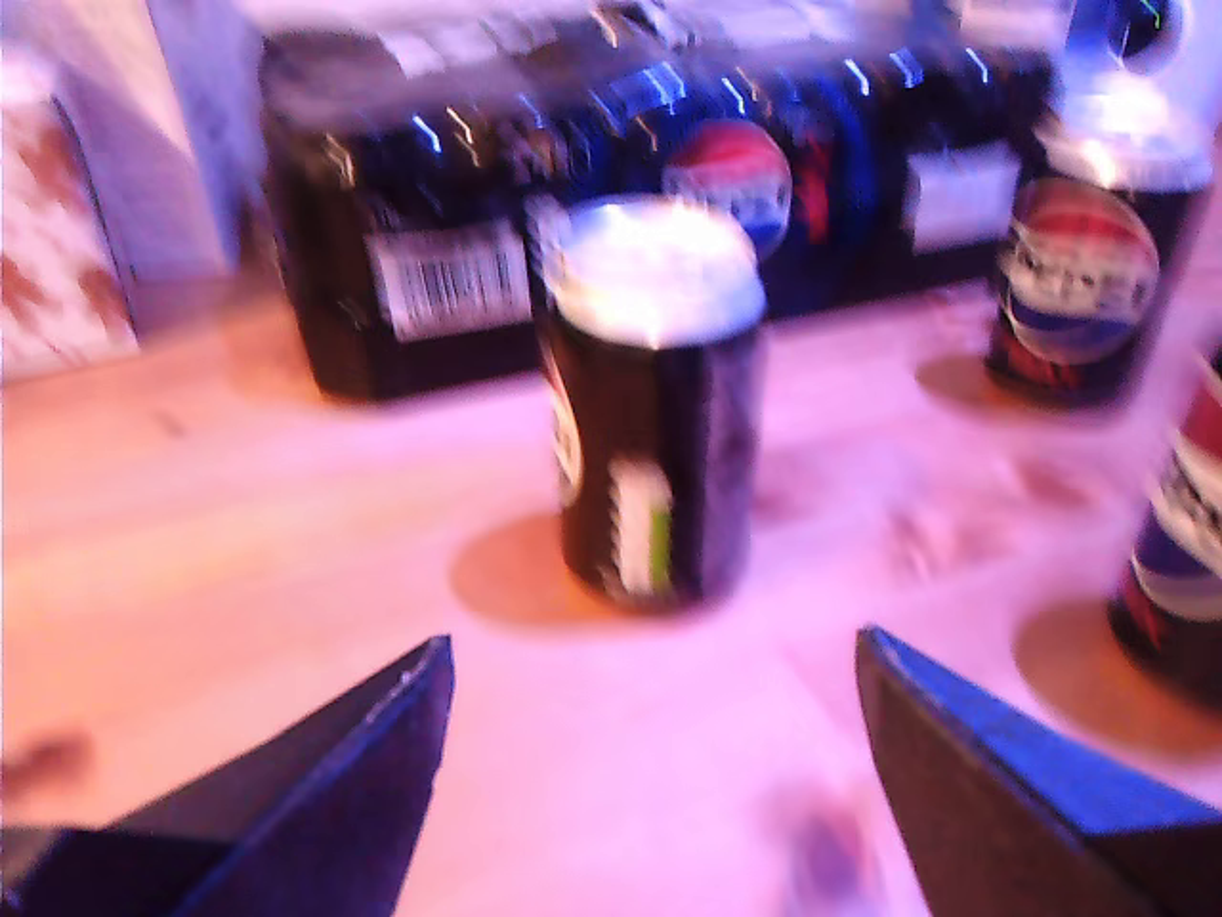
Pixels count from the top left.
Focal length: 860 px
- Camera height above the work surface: 211 millimetres.
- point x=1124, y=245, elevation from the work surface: 82 millimetres.
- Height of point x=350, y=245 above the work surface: 80 millimetres.
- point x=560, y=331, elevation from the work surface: 101 millimetres.
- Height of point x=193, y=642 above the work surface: 0 millimetres.
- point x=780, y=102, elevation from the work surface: 114 millimetres.
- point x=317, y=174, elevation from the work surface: 107 millimetres.
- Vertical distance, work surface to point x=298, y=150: 115 millimetres.
